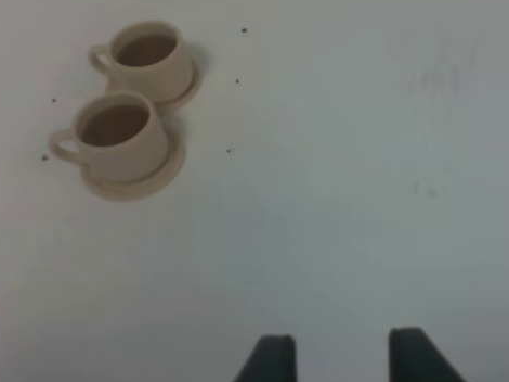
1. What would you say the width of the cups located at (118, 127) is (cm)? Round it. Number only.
6
